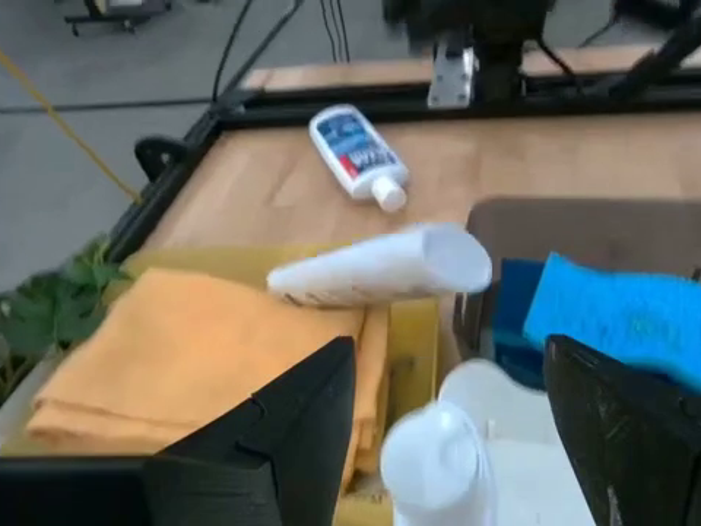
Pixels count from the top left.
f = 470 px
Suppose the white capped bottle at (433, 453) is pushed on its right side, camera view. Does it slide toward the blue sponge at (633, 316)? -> no
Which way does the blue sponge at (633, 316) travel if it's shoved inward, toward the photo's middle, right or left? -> left
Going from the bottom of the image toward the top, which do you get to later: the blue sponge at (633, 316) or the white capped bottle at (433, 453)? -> the blue sponge
